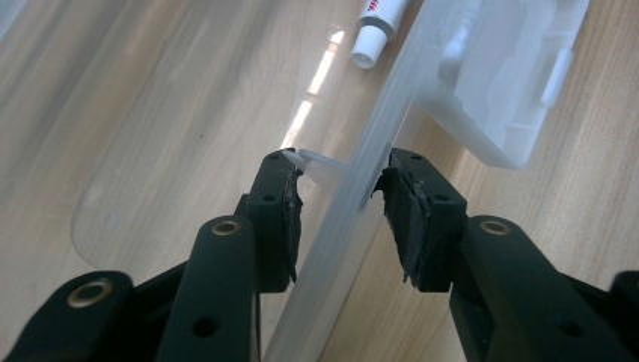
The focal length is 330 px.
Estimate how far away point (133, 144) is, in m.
0.208
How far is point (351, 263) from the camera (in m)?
0.158
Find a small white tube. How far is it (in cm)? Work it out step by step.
Position in the image: (374, 18)
Endpoints: (362, 26), (393, 37)
Size in pixels = sqrt((393 - 362)**2 + (37 - 26)**2) = 33 px
Physical size ~ 1.7 cm
Depth = focal length * physical size / size in pixels = 330 * 1.7 / 33 = 17.0 cm
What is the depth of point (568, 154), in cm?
14.7
